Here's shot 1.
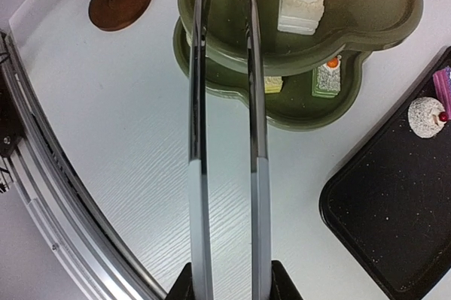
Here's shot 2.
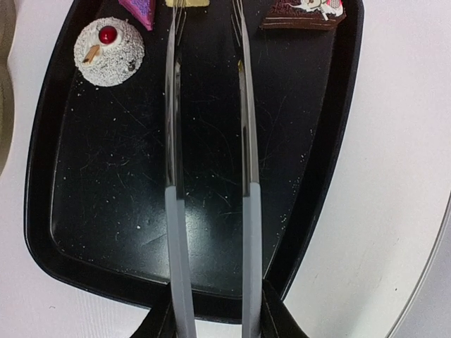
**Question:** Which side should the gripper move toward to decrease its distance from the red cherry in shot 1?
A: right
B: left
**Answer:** A

